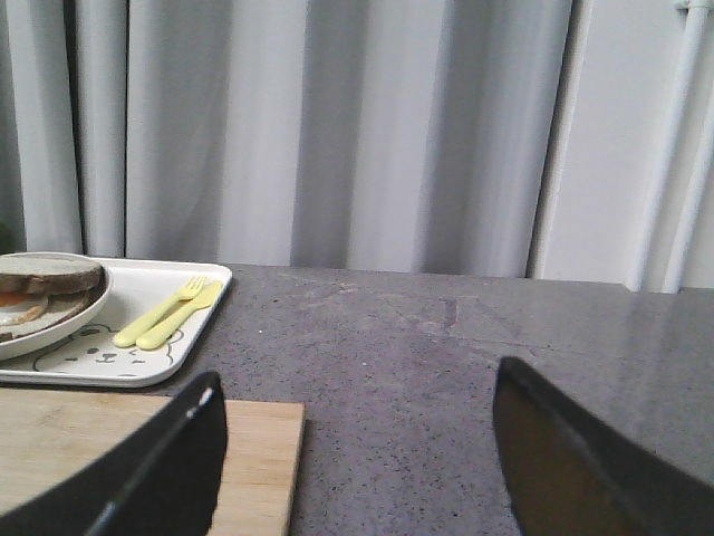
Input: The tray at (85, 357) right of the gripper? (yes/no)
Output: No
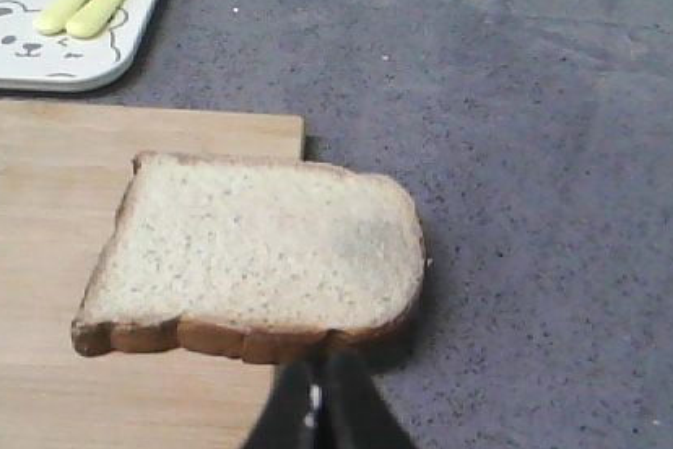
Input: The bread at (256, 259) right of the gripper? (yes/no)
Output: No
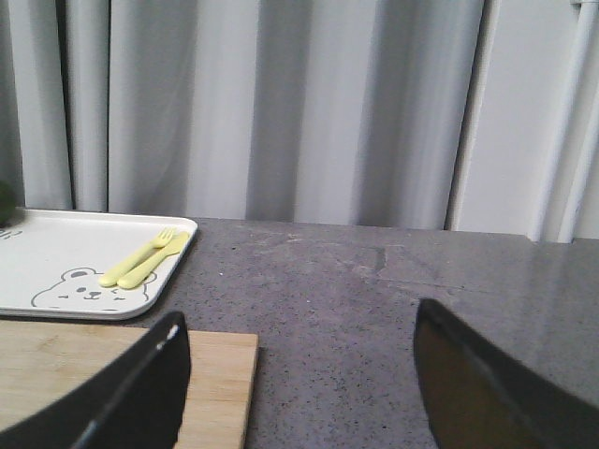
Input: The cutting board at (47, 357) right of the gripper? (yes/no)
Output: No
